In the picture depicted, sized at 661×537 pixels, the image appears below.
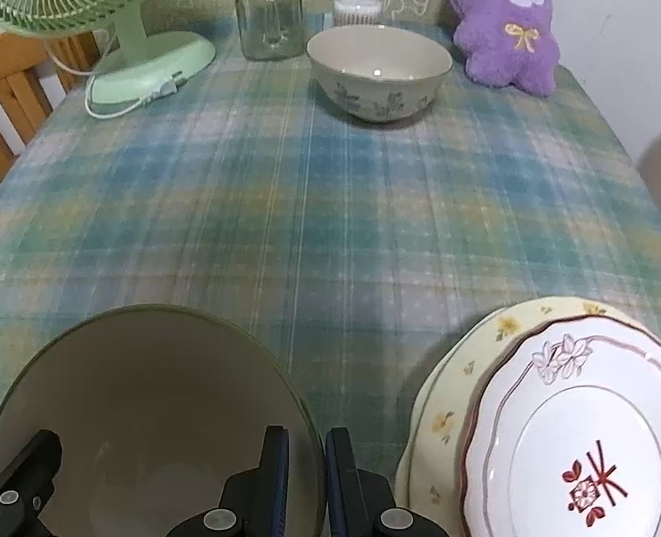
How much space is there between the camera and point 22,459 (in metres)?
0.101

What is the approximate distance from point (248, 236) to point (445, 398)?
0.172m

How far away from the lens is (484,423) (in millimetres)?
161

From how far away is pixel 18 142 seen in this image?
2.074 ft

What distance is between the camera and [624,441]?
172 mm

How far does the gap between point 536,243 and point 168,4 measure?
56.9 centimetres

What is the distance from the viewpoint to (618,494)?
0.155 metres

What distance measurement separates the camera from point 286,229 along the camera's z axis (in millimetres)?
284

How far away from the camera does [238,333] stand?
132mm

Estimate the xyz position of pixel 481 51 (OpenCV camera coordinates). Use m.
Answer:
(0.175, -0.257, 0.403)

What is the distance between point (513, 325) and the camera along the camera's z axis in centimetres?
19.8

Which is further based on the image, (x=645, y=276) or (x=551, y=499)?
(x=645, y=276)

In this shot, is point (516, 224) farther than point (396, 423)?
Yes

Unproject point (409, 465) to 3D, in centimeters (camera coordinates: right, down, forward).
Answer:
(3.6, 8.4, 16.0)

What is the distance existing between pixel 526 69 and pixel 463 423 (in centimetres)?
42.2

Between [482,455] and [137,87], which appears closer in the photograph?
[482,455]

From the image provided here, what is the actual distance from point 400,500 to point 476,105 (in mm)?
387

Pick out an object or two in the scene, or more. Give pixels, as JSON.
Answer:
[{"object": "smaller flowered bowl", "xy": [378, 71]}]
